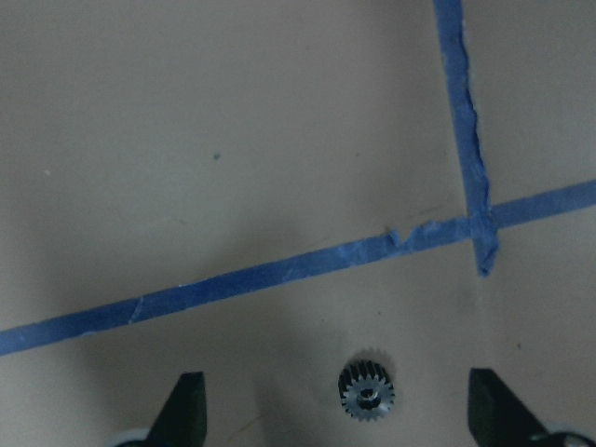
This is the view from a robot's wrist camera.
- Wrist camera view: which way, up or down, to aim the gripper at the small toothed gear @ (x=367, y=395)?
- Down
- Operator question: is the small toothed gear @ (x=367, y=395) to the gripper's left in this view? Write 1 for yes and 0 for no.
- 0
